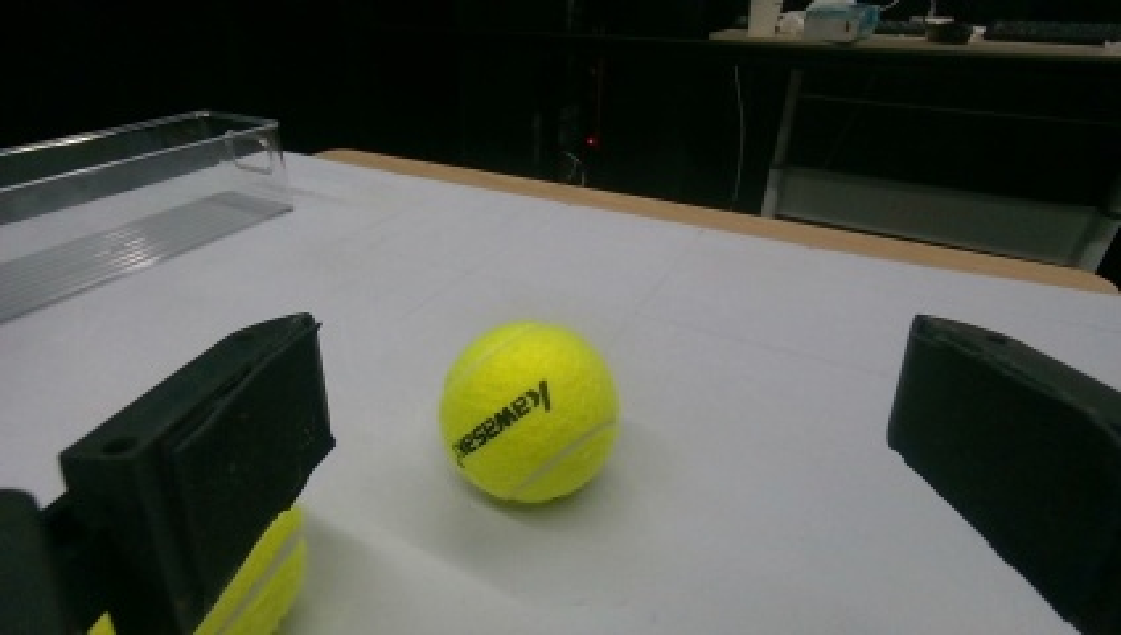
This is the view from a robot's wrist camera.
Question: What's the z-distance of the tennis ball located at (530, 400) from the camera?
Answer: 184 mm

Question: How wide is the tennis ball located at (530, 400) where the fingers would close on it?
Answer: 61 mm

